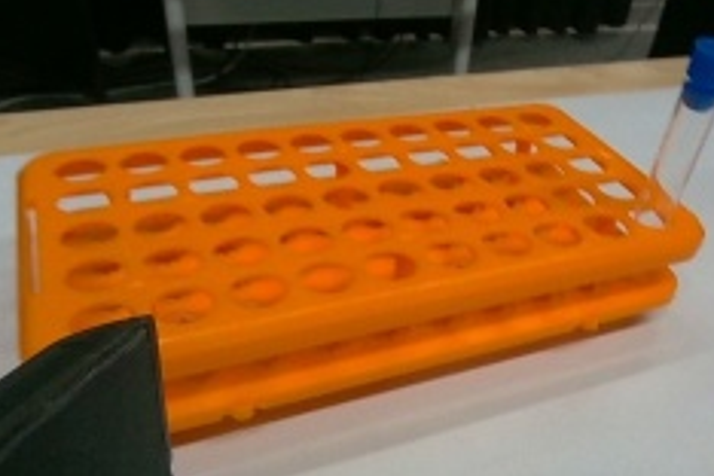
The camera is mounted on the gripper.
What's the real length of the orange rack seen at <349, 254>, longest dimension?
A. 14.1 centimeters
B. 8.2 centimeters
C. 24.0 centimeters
C

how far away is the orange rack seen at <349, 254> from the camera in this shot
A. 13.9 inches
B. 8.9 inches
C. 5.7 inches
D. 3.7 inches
B

